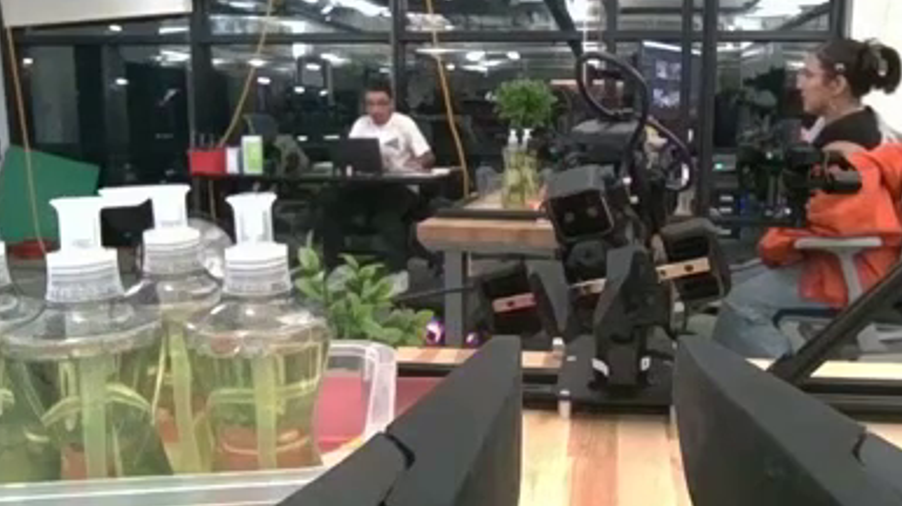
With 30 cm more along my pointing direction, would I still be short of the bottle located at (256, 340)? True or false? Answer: False
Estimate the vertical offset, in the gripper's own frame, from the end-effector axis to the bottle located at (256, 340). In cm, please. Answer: down by 8.5
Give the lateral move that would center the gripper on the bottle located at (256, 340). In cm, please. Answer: left by 12.2
